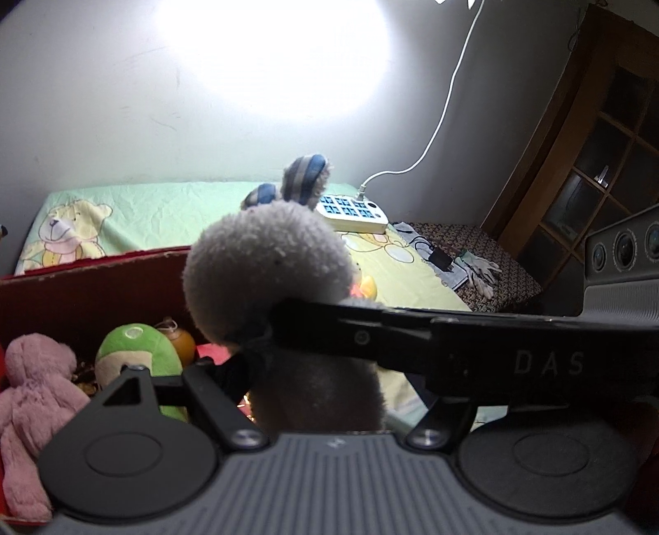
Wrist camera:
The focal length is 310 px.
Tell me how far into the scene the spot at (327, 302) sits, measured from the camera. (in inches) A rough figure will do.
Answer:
It's roughly 4 inches from the lens.
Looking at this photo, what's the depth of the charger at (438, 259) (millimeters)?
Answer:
The camera is 892 millimeters from the charger at (438, 259).
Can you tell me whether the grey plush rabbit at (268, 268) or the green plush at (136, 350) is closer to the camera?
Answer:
the grey plush rabbit
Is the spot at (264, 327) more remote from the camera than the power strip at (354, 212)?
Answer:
nope
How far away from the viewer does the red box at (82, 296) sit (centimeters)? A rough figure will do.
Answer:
Somewhere near 19 centimeters.
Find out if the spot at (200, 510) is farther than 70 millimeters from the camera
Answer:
nope
